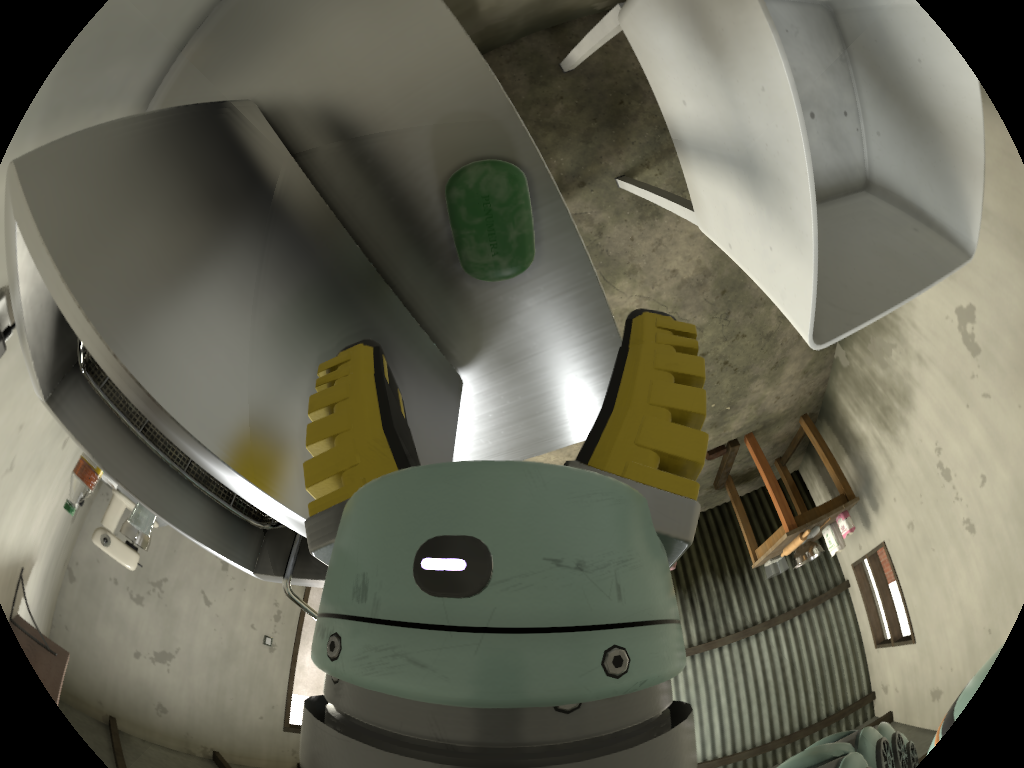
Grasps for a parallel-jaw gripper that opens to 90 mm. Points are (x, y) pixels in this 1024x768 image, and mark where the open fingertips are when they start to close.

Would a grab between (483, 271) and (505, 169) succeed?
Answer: No

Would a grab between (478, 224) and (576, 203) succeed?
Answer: No

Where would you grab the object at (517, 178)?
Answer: [[440, 225], [546, 210]]

